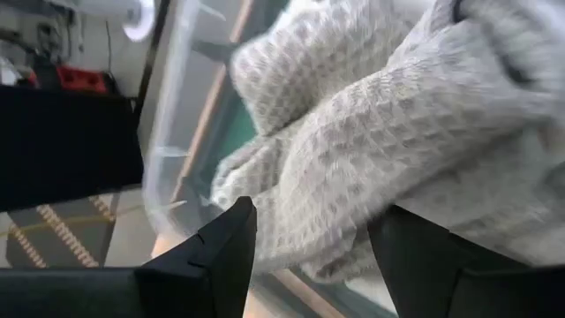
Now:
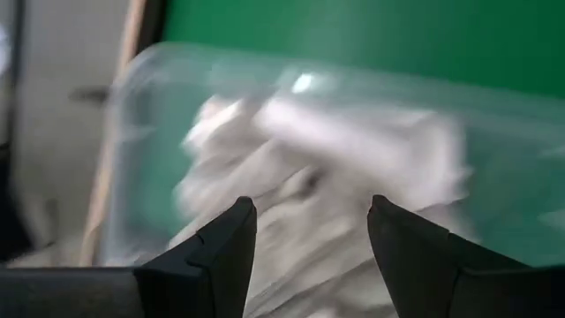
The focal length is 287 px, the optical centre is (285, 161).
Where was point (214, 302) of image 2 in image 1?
on the gripper
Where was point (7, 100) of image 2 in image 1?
[144, 58]
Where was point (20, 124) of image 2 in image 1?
[149, 80]
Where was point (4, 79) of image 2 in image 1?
[146, 41]
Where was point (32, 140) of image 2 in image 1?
[154, 95]
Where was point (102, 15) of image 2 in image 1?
out of view
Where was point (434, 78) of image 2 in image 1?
out of view
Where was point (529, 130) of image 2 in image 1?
out of view
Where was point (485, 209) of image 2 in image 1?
out of view
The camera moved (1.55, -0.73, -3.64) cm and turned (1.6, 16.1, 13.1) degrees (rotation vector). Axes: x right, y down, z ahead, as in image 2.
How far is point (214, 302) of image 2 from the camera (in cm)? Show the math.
In image 1: it moves with the camera, so can't triangulate
Estimated depth ≈ 6.2 cm
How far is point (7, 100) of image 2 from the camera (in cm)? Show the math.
In image 1: (144, 58)
Lens distortion: small
Corrected for the turn = (144, 58) rotated by (-1.6, -16.1, -13.1) degrees = (1, 97)
Disparity in x = 1 - 7 = -6 px, too small to triangulate
Estimated depth ≈ 140.4 cm
